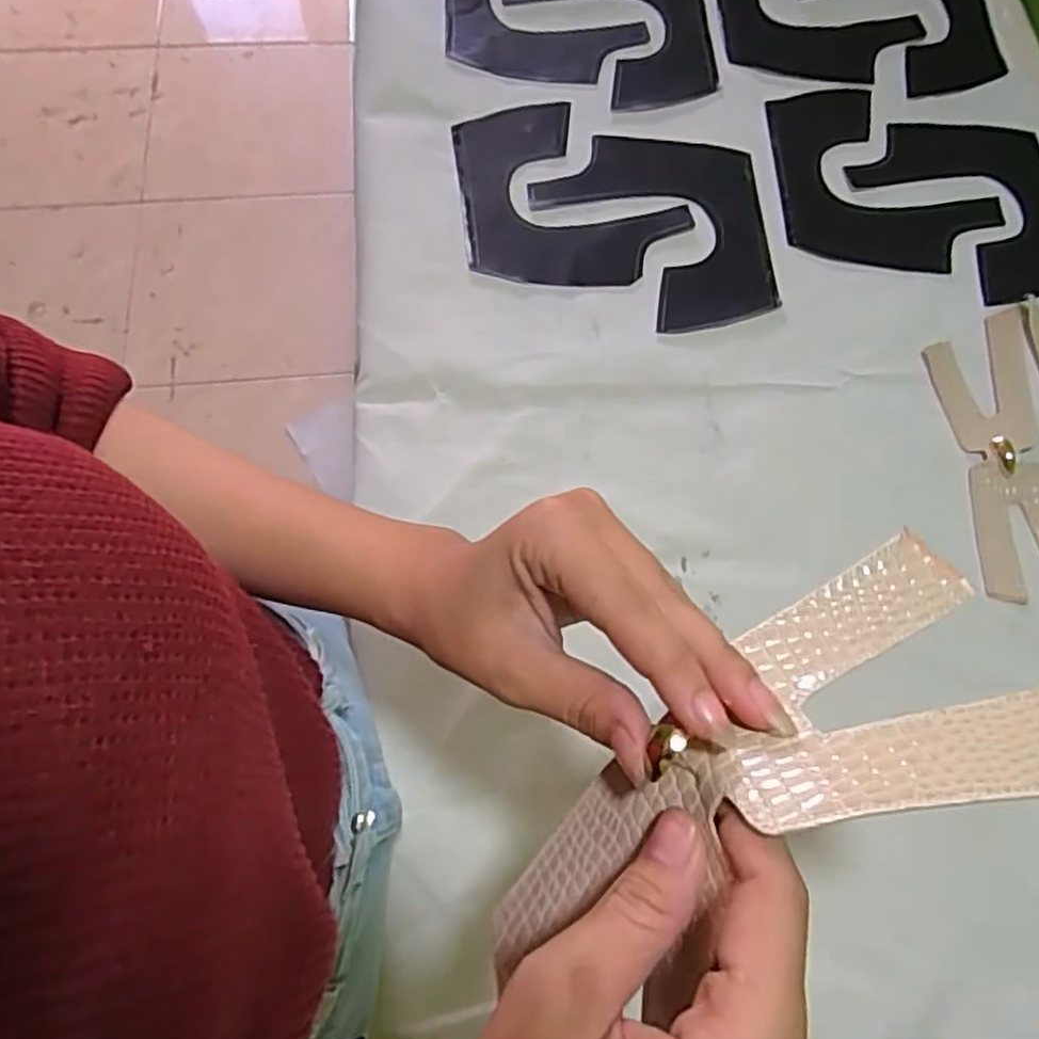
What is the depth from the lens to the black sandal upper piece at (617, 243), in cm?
59.6
